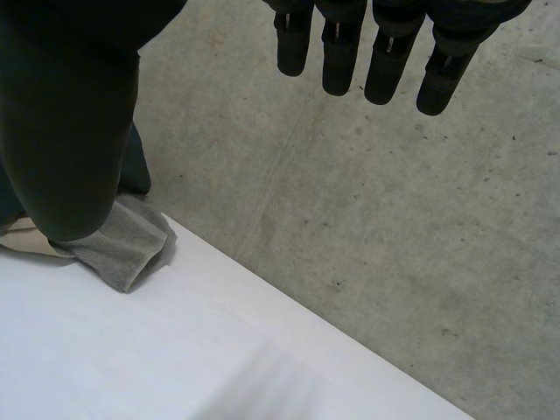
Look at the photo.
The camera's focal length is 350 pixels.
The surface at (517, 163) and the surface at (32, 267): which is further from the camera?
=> The surface at (517, 163).
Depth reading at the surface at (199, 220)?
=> 78.1 cm.
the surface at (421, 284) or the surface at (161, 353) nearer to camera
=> The surface at (161, 353).
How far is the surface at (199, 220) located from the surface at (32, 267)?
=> 37.6 cm.
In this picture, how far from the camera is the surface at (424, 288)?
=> 61.2 cm.
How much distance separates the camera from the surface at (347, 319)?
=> 66.6 cm.
